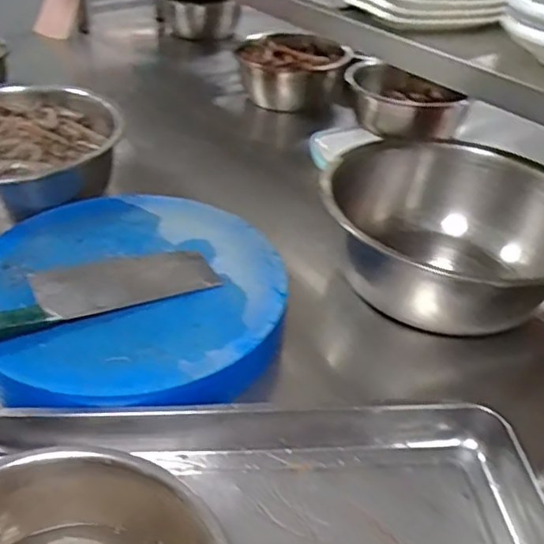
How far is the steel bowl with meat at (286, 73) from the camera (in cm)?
147.6
